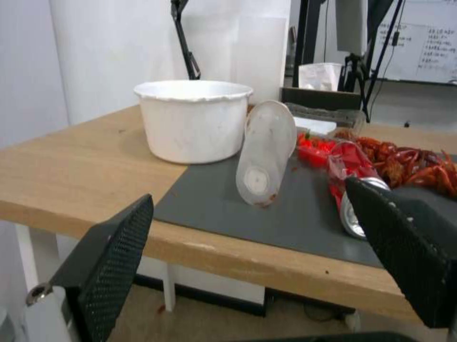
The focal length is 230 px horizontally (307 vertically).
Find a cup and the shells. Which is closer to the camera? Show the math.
Cup: pixel (266, 151), depth ≈ 29.8 cm
Shells: pixel (404, 161), depth ≈ 39.4 cm
Depths: 29.8 < 39.4
Closer: cup
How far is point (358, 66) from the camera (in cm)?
187.6
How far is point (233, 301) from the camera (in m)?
1.136
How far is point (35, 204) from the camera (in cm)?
28.8
